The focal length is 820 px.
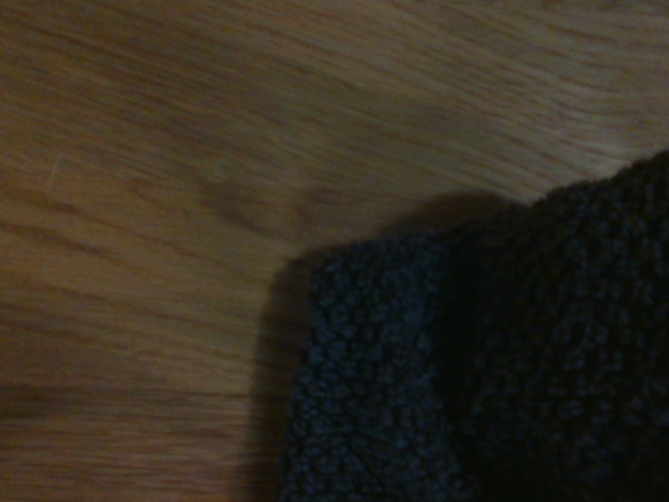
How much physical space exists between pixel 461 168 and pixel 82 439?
4.07 inches

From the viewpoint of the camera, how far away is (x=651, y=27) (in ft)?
0.657

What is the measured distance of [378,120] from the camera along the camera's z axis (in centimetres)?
19.4

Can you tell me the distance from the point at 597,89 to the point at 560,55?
0.47 inches

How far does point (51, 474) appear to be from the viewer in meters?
0.177

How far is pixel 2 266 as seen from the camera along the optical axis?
0.185m

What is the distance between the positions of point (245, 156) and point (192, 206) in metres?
0.017

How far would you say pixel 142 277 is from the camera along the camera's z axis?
0.186 m

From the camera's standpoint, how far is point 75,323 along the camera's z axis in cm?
18.3

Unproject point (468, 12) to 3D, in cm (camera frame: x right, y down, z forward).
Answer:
(3.2, -5.7, 20.0)

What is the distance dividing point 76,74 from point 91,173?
2.4cm

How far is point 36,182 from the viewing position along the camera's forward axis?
0.189 m

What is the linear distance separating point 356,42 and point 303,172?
1.35 inches

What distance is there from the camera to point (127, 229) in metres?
0.187

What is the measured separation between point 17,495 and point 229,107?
9.6 cm

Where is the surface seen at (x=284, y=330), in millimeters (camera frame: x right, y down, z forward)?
(-11, 18, 185)

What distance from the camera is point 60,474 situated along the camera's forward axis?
17.7cm

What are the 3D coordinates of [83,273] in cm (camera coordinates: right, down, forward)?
(-5.6, 0.5, 18.5)
